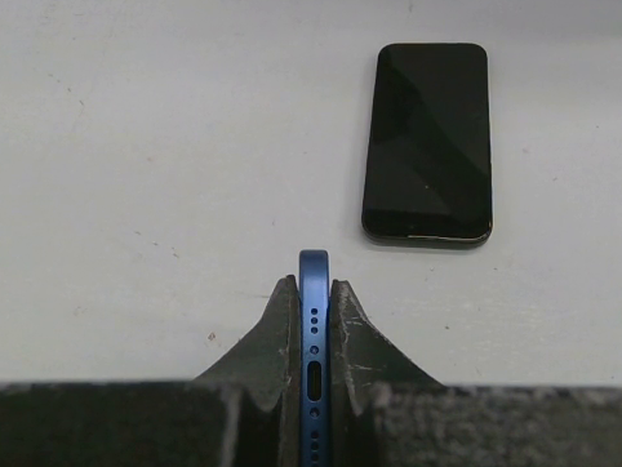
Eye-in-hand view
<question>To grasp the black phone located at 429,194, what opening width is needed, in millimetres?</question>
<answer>70</answer>
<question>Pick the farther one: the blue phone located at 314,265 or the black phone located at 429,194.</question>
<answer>black phone</answer>
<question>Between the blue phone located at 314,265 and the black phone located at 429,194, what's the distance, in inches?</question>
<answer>6.6</answer>
